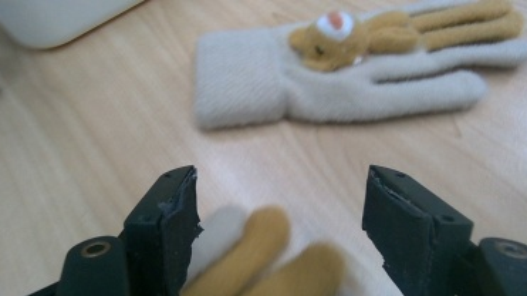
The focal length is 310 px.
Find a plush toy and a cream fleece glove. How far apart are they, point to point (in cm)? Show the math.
Plush toy: pixel (331, 43), depth ≈ 17.4 cm
Cream fleece glove: pixel (256, 87), depth ≈ 17.9 cm
Gap in the image plane ≈ 4.9 cm
Depth gap = 17.9 − 17.4 = 0.5 cm
Total distance = √(gap in the image plane² + depth gap²) = √(4.9² + 0.5²) = 4.9 cm
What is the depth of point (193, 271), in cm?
13.2
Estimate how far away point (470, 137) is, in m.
0.163
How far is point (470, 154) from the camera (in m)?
0.158
